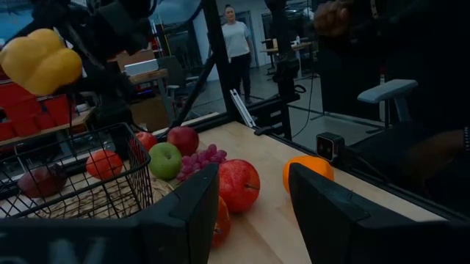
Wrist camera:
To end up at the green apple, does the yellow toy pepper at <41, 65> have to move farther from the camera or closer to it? Farther
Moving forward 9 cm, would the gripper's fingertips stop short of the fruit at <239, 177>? Yes
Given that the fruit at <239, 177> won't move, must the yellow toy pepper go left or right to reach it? Right
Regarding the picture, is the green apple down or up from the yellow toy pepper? Down
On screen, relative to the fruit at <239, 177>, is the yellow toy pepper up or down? Up
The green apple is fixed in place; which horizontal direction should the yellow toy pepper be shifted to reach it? Right
